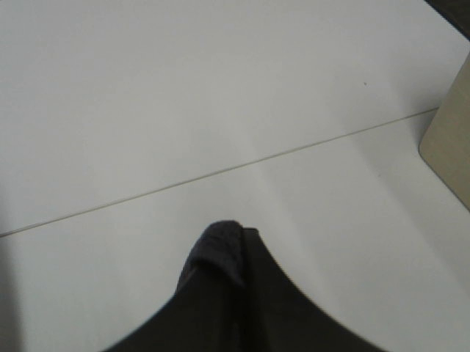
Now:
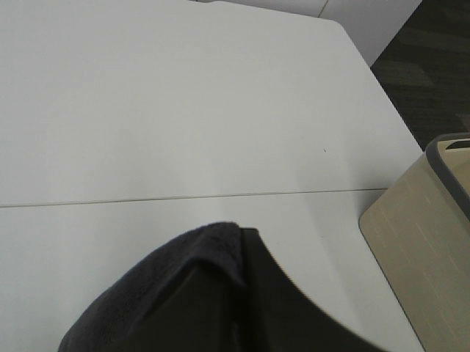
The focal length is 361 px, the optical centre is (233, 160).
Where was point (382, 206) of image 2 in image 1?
[439, 125]
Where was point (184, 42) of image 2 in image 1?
[195, 18]
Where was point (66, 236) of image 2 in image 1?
[125, 229]
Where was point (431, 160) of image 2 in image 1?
out of view
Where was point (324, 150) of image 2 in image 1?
[366, 84]
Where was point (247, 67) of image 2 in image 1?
[263, 24]
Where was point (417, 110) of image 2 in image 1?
out of view
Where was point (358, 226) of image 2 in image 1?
[419, 155]
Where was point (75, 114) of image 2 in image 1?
[108, 117]
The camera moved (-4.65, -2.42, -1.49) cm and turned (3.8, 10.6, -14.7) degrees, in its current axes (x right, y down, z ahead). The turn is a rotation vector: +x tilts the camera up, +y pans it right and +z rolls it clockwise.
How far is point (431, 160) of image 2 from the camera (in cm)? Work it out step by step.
Match in image 1: out of view, so can't triangulate
Depth ≈ 49.7 cm
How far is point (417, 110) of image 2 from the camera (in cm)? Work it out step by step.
Match in image 1: out of view, so can't triangulate
Depth ≈ 227.3 cm
